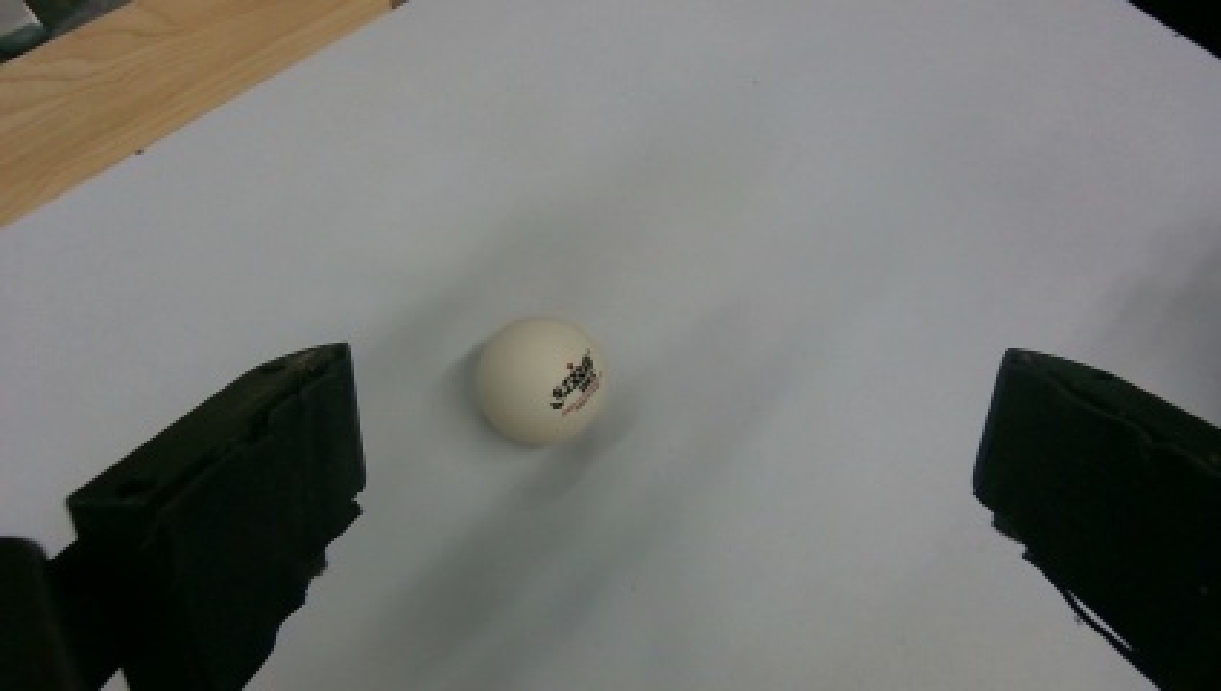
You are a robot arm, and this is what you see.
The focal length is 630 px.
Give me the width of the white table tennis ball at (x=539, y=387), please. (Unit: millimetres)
My estimate is 37mm.

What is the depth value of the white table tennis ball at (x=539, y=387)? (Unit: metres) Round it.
I'd say 0.18m.

